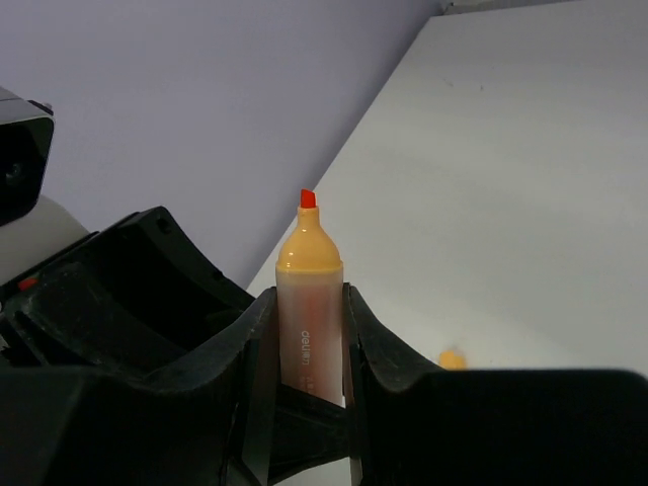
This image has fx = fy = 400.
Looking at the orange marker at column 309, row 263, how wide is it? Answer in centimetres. Approximately 2.2 cm
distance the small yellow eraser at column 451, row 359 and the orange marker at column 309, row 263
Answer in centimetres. Approximately 28.1 cm
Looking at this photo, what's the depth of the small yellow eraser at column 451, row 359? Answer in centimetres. Approximately 36.6 cm
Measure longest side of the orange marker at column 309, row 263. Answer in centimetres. Approximately 7.1 cm
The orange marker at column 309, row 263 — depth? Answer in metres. Approximately 0.132 m
